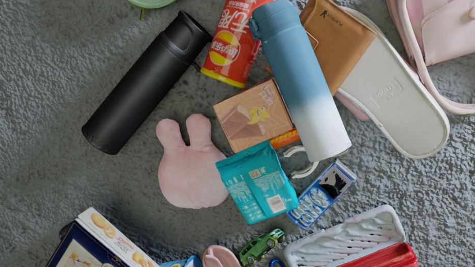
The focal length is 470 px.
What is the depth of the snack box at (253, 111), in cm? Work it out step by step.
Opposite edges: (222, 129), (284, 103)
True size across the line of sight ~ 10.1 cm
Size in pixels = sqrt((284 - 222)**2 + (129 - 103)**2) = 67 px
Distance from the camera = focal length * true size / size in pixels = 470 * 10.1 / 67 = 70.9 cm
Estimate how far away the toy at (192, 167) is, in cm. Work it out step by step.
Opposite edges: (195, 113), (194, 209)
True size across the line of sight ~ 15.5 cm
Size in pixels = sqrt((195 - 194)**2 + (209 - 113)**2) = 96 px
Distance from the camera = focal length * true size / size in pixels = 470 * 15.5 / 96 = 75.9 cm
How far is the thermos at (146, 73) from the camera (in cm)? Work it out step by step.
Opposite edges: (197, 21), (94, 146)
True size across the line of sight ~ 25.1 cm
Size in pixels = sqrt((197 - 94)**2 + (146 - 21)**2) = 162 px
Distance from the camera = focal length * true size / size in pixels = 470 * 25.1 / 162 = 72.8 cm
